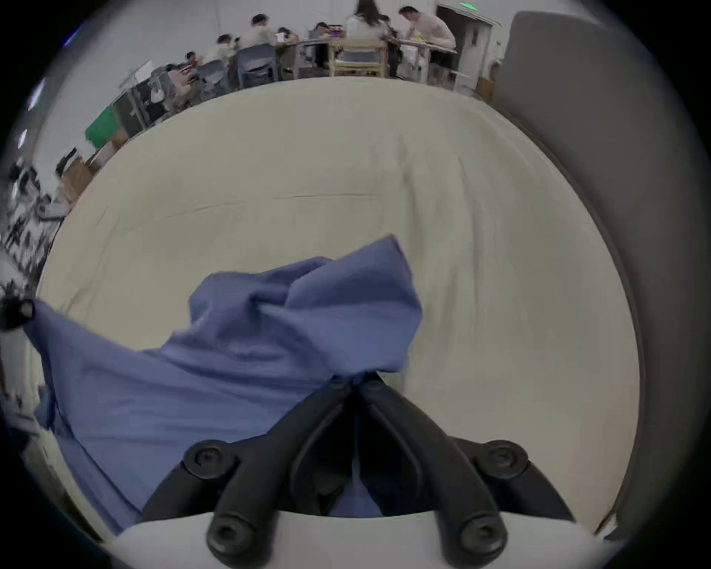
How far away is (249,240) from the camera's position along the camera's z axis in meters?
0.174

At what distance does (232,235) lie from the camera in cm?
17.7

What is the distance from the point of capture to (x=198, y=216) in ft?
0.623

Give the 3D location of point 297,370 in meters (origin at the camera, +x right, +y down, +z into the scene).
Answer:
(-0.047, 0.070, 0.159)

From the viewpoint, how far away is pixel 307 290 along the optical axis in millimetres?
172

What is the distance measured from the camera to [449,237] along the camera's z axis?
18.0 cm

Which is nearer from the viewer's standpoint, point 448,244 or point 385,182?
point 448,244

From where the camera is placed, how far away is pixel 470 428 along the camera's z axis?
11.1 cm

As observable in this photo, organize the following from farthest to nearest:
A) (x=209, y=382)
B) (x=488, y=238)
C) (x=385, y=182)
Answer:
(x=385, y=182)
(x=488, y=238)
(x=209, y=382)

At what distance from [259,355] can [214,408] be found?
76 millimetres

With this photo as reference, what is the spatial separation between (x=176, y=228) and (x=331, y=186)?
7.48 inches

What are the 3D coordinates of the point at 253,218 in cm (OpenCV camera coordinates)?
(-10.0, -6.5, 18.6)

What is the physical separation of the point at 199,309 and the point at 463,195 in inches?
11.17

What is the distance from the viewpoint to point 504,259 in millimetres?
172

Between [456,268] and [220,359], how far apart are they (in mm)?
225

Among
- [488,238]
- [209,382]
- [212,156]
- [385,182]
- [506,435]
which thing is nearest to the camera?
[506,435]

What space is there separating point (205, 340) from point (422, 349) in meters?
0.185

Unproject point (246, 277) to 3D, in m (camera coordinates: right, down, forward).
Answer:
(-0.091, -0.007, 0.162)

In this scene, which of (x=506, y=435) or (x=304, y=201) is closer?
(x=506, y=435)

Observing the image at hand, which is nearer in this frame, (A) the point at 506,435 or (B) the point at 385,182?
(A) the point at 506,435

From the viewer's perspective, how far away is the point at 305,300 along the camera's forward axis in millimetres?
172

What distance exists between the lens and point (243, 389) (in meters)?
0.156

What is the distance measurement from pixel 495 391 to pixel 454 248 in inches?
4.93
